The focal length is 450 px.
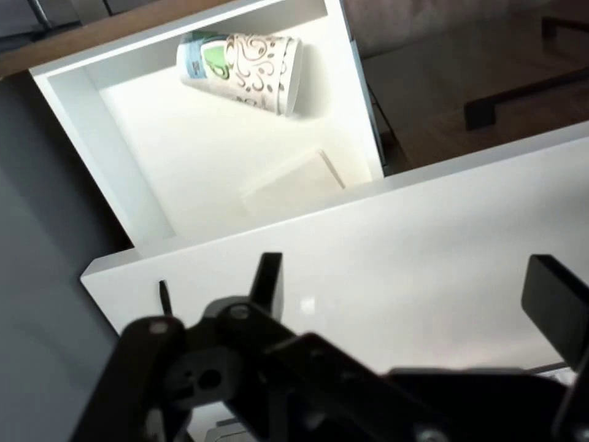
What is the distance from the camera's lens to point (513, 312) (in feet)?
1.744

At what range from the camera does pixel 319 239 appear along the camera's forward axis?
0.487 metres

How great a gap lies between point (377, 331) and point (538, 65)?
18.65 inches

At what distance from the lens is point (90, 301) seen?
21.27 inches

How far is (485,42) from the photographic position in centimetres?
89.7

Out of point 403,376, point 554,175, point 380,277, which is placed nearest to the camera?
point 403,376

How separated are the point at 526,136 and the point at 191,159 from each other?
408 millimetres

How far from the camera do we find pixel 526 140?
452 mm

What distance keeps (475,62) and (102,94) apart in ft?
2.007

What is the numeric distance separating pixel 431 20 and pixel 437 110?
66.6 centimetres

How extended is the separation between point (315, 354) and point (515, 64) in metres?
0.761

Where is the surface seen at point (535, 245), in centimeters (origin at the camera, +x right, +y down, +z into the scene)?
(26.6, 2.8, 48.4)

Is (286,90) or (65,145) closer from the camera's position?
(286,90)

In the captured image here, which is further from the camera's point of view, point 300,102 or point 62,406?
point 300,102

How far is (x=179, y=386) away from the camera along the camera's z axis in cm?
11.1

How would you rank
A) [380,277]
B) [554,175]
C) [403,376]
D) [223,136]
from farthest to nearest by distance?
[223,136]
[380,277]
[554,175]
[403,376]

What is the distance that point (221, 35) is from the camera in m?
0.488

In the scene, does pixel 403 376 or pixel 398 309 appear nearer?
pixel 403 376

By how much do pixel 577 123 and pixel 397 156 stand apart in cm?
19.9

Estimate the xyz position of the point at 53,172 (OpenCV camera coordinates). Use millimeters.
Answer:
(-273, -55, 528)

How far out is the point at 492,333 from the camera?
0.549 m

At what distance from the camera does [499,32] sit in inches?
36.92

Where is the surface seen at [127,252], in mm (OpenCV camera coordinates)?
(-193, 37, 533)
